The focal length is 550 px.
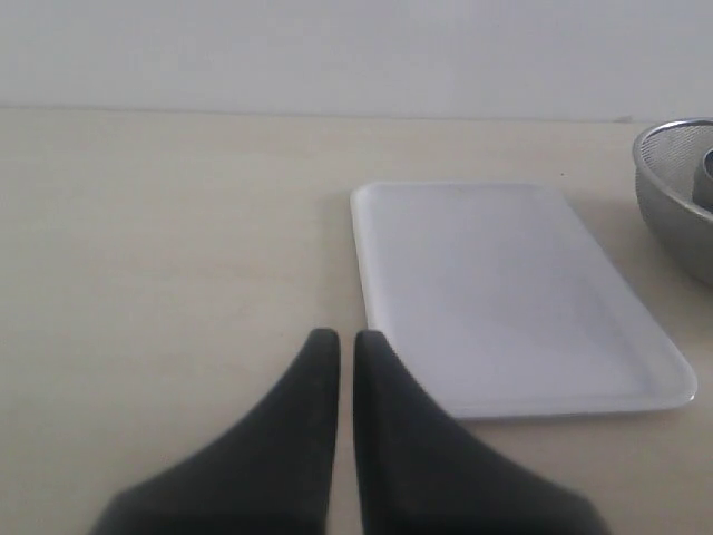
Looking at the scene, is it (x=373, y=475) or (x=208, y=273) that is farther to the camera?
(x=208, y=273)

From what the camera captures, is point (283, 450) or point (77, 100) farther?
point (77, 100)

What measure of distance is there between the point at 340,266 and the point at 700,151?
31.5 cm

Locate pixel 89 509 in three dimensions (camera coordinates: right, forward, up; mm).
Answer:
(-125, 261, -126)

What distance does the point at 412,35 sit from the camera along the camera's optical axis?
604 mm

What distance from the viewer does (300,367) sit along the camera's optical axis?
9.4 centimetres

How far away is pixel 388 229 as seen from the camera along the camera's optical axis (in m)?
0.464

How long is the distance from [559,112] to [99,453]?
60.2cm

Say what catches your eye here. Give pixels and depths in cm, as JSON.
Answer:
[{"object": "white tray", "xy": [501, 295], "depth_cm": 39.9}]

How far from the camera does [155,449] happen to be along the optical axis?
0.944 feet

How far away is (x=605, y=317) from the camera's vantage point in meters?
0.385

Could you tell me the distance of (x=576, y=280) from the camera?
0.418 m

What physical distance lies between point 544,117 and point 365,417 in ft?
2.161

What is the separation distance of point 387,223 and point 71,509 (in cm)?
30.1

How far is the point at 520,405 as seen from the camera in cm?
32.2

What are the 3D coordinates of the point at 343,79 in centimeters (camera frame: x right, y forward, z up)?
(-1.3, 63.2, 18.7)

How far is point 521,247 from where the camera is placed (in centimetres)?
44.9

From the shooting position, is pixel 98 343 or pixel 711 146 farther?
pixel 711 146
